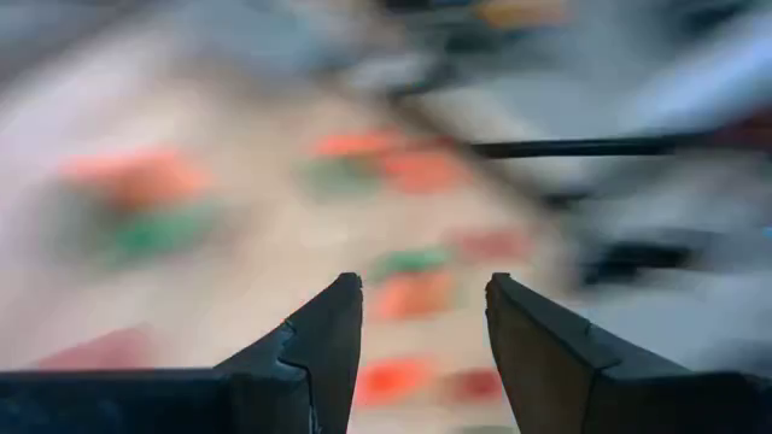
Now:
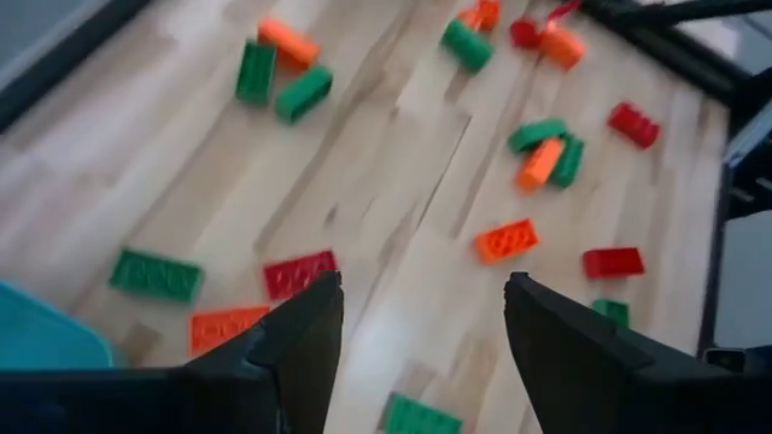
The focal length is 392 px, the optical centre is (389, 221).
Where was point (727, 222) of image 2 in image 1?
hidden
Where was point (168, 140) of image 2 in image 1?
[27, 280]
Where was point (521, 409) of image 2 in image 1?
out of view
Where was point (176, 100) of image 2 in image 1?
[47, 229]
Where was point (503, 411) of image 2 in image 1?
out of view
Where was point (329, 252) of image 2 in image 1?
hidden
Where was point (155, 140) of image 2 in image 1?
[7, 281]
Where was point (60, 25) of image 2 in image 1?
out of view
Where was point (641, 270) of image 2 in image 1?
hidden
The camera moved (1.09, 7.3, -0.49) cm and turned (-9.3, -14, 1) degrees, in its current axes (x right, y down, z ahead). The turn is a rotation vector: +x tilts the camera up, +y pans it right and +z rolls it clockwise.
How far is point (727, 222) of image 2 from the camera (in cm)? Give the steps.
In image 1: hidden, so can't triangulate
Depth by eye ≈ 53.9 cm
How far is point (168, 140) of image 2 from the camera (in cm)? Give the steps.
In image 1: (27, 280)
Lens distortion: small
With the camera's turn undone = (27, 280) rotated by (9.3, 14, -1) degrees = (177, 216)
Shift in y = 216 − 140 = 76 px
Pixels from centre = 216 − 221 = -5 px
Depth = (focal length × move down − pixels from centre × move ahead) / shift = (392 × 7.3 − (-5) × (-0.49)) / 76 = (2861.6 − 2.45) / 76 = 2859.15 / 76 = 37.6 cm
